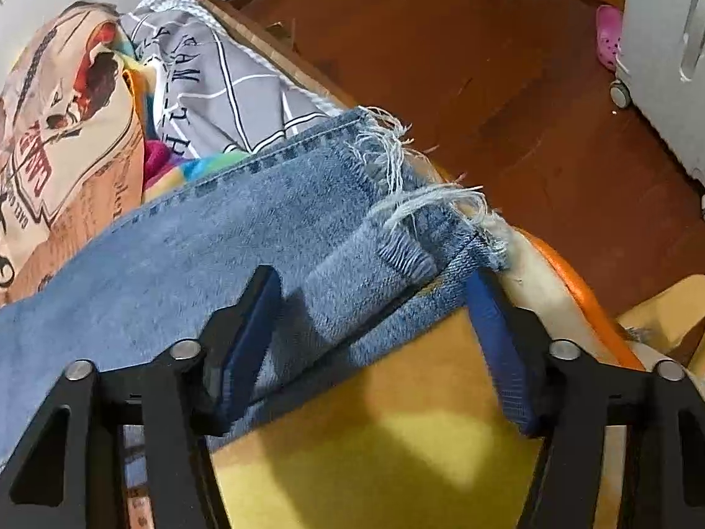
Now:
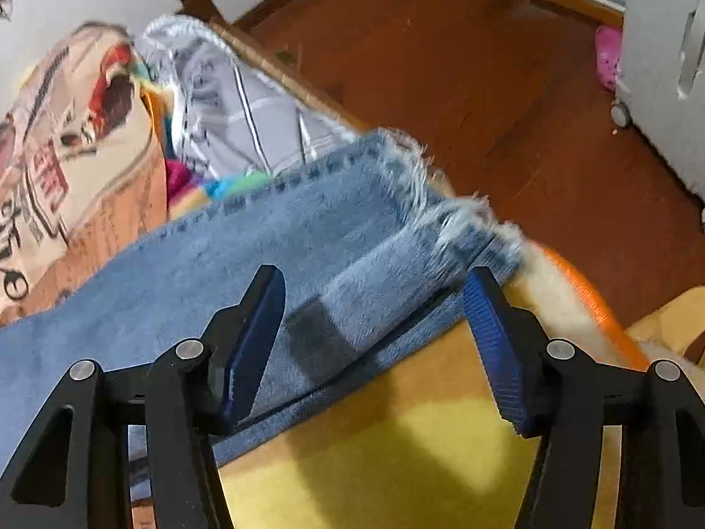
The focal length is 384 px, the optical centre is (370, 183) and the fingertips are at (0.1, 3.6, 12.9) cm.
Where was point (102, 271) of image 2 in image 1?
[79, 256]
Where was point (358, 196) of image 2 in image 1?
[328, 179]
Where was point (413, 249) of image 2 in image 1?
[384, 240]
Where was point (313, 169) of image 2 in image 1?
[288, 148]
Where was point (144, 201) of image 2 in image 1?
[122, 183]
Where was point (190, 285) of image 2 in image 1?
[157, 272]
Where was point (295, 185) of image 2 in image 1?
[268, 166]
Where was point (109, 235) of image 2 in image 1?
[88, 218]
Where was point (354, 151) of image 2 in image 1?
[332, 130]
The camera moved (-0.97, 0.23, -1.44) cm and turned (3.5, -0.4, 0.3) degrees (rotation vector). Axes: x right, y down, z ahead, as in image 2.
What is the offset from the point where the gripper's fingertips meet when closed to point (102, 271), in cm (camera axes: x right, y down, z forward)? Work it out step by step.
Match in image 1: (79, 256)
Lens distortion: too large to triangulate
Estimated depth ≈ 18.9 cm
Right of the camera ≈ -16.5 cm
Down from the camera ≈ 5.4 cm
Offset = (right, down, depth) - fingertips = (-16.5, 5.4, 18.9) - (0.1, 3.6, 12.9) = (-16.6, 1.8, 6.0) cm
If I closed now, would that point be between the fingertips? no
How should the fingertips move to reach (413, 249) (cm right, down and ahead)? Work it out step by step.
Match in image 1: (384, 240)
Lens distortion: small
Without the rotation = (384, 240) rotated by (-3.5, 0.4, -0.3) degrees = (387, 264)
Parallax in x = 387 - 413 = -26 px
Pixels from centre = 387 - 370 = 17 px
Depth = (focal length · move right - pixels from centre · move ahead) / parallax = (384 · (-0.97) - 17 · (-1.44)) / (-26) = (-372.48 - (-24.48)) / (-26) = -348 / (-26) = 13.4 cm
Right of the camera = (x - centre x) · depth / focal length = (413 - 370) · 13.4 / 384 = 1.5 cm
Down from the camera = (y - centre y) · depth / focal length = (249 - 183) · 13.4 / 384 = 2.3 cm
Offset = (right, down, depth) - fingertips = (1.5, 2.3, 13.4) - (0.1, 3.6, 12.9) = (1.4, -1.3, 0.5) cm
If I closed now, would that point be between the fingertips? maybe
